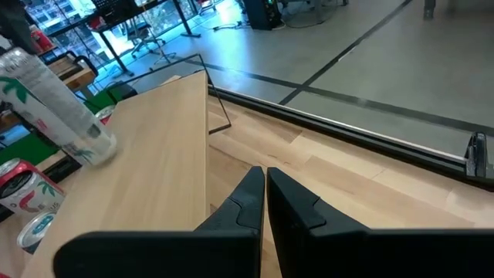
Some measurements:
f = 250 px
<question>To push the plank near (147, 170) away from the can near (58, 101), which side of the plank near (147, 170) does my hand go on, right or left, from the camera's view?</question>
<answer>Left</answer>
<question>To set a sponge in the same half of the image as the can near (58, 101), should the robot put it in the left or right half?</question>
<answer>Left</answer>
<question>If this photo were printed across a two-page spread, which page would the plank near (147, 170) be on, left or right?</question>
<answer>Left</answer>
